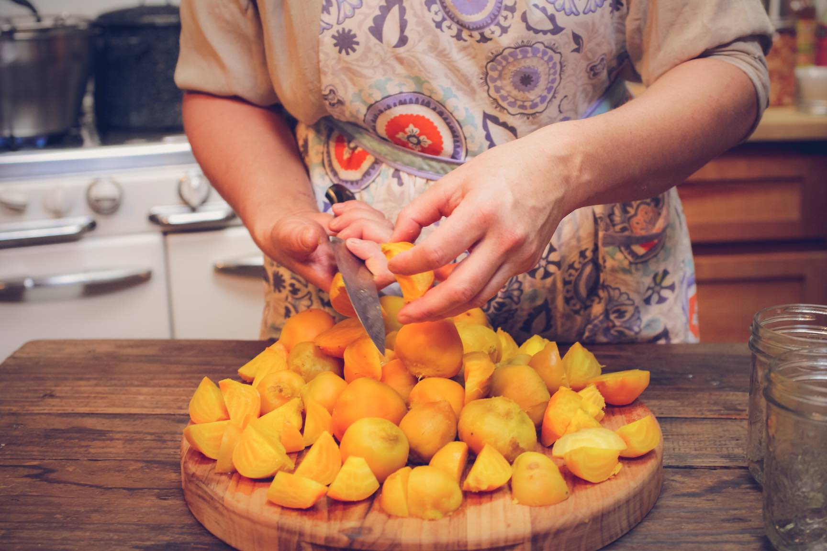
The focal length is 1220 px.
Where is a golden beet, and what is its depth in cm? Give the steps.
Position in the image: (366, 405)
Edge pixels: (333, 412), (400, 396)
Span in the image = sqrt((400 - 333)^2 + (412 - 396)^2) = 69 px
Physical span: about 4.6 cm
Depth = focal length * physical span / span in the image = 1220 * 4.6 / 69 = 81.3 cm
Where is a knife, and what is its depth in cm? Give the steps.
Position in the image: (361, 292)
Edge pixels: (337, 237), (384, 354)
Span in the image = sqrt((384 - 337)^2 + (354 - 237)^2) = 126 px
Physical span: about 9.0 cm
Depth = focal length * physical span / span in the image = 1220 * 9.0 / 126 = 87.1 cm
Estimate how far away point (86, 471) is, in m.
0.86
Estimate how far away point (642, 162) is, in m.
0.89
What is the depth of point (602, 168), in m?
0.86
